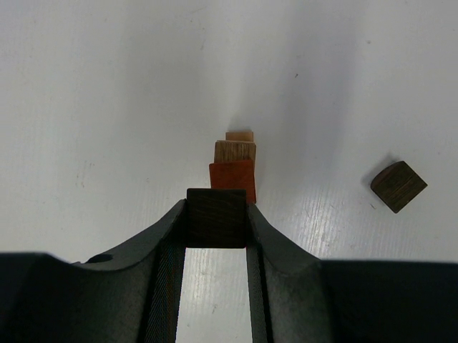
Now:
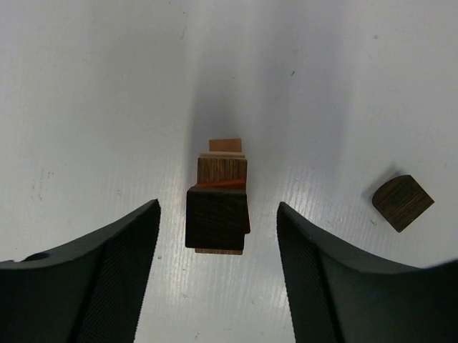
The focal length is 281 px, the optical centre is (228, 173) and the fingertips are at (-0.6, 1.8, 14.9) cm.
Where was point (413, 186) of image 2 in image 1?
[406, 170]
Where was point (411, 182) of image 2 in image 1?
[404, 167]
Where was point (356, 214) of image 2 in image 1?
[357, 198]
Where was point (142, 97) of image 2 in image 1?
[169, 99]
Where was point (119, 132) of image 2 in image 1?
[149, 128]
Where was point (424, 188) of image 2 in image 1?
[418, 173]
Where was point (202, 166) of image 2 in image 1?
[218, 148]
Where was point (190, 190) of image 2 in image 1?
[208, 163]
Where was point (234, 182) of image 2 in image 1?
[244, 161]
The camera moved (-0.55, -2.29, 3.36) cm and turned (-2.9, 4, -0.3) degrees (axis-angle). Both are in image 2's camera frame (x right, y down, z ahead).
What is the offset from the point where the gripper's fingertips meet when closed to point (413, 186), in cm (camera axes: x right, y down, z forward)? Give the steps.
In image 1: (406, 170)
Lens distortion: small
Without the rotation = (406, 170) rotated by (2.9, -4, 0.3) degrees = (380, 157)
Shift in x = 380 − 413 = -33 px
Pixels from centre = 380 − 228 = 152 px
Depth = (focal length × move right − pixels from centre × move ahead) / shift = (281 × (-0.55) − 152 × 3.36) / (-33) = (-154.55 − 510.72) / (-33) = -665.27 / (-33) = 20.2 cm
Right of the camera ≈ 13.5 cm
Down from the camera ≈ 0.9 cm
Offset = (right, down, depth) − fingertips = (13.5, 0.9, 20.2) − (-0.6, 1.8, 14.9) = (14.1, -0.9, 5.3) cm
Would closing now pinch that exact spot? no
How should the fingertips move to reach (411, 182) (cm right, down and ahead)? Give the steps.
In image 1: (404, 167)
Lens distortion: small
Without the rotation = (404, 167) rotated by (2.9, -4, 0.3) degrees = (378, 154)
Shift in x = 378 − 411 = -33 px
Pixels from centre = 378 − 228 = 150 px
Depth = (focal length × move right − pixels from centre × move ahead) / shift = (281 × (-0.55) − 150 × 3.36) / (-33) = (-154.55 − 504) / (-33) = -658.55 / (-33) = 20.0 cm
Right of the camera ≈ 13.2 cm
Down from the camera ≈ 0.7 cm
Offset = (right, down, depth) − fingertips = (13.2, 0.7, 20.0) − (-0.6, 1.8, 14.9) = (13.8, -1.1, 5.1) cm
Would closing now pinch that exact spot? no
